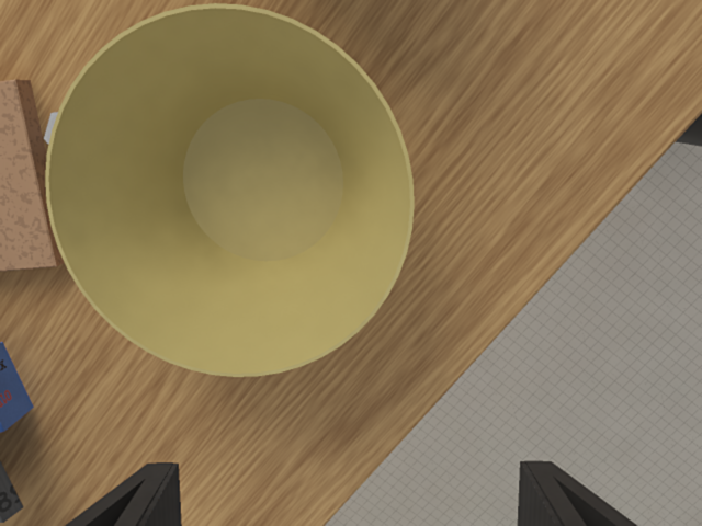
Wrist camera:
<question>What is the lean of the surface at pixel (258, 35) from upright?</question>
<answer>around 25 deg</answer>
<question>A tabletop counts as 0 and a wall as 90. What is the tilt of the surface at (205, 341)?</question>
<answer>around 65 deg</answer>
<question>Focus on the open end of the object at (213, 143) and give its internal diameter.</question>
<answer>around 16 cm</answer>
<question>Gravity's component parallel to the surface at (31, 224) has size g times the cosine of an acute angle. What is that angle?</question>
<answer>around 90 deg</answer>
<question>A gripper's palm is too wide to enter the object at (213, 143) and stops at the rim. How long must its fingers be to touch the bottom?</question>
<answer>around 7 cm</answer>
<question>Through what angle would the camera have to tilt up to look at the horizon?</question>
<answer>around 75 deg</answer>
